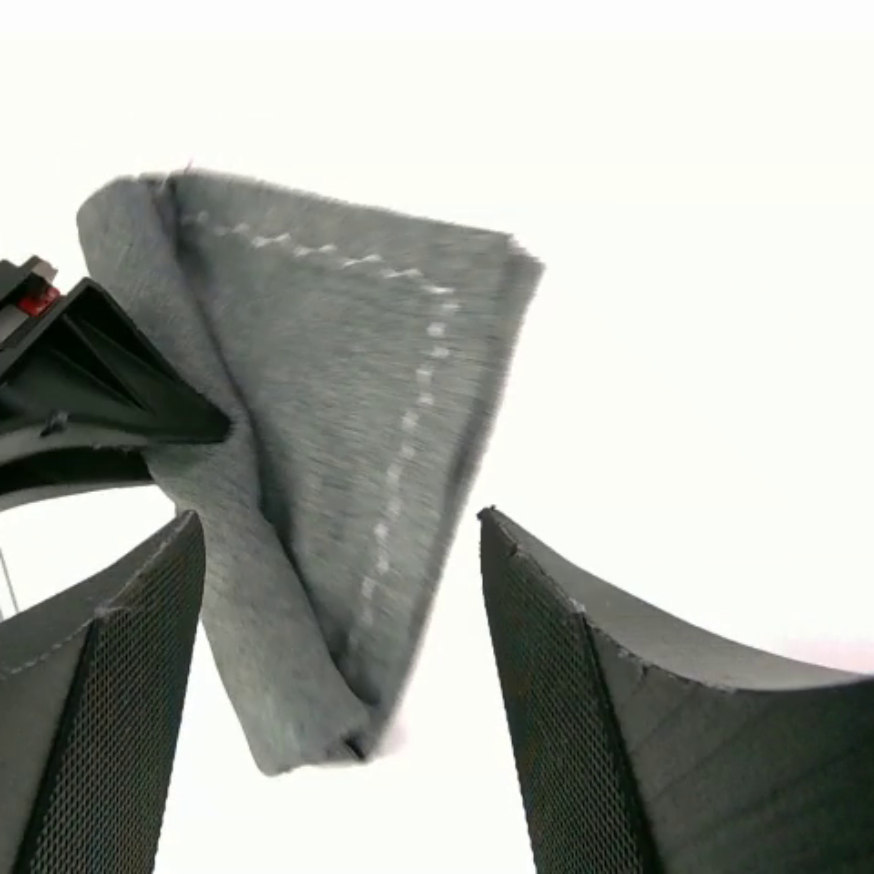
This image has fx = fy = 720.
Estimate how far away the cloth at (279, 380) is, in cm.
28.3
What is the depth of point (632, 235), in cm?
22.8
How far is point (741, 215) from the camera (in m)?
0.212
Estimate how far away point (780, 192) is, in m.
0.207
